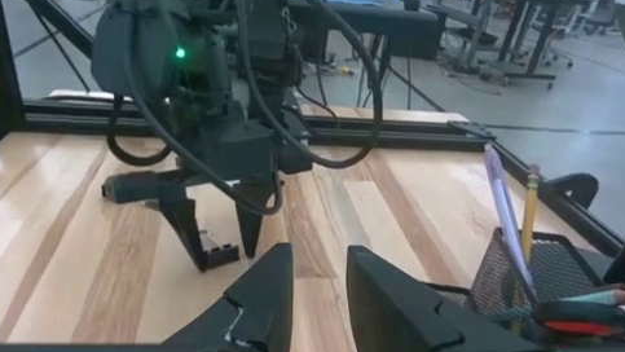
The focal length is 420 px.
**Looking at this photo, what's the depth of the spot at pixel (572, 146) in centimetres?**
323.0 cm.

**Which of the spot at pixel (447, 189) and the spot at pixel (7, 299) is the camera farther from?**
The spot at pixel (447, 189).

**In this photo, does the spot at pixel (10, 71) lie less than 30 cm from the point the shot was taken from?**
No.

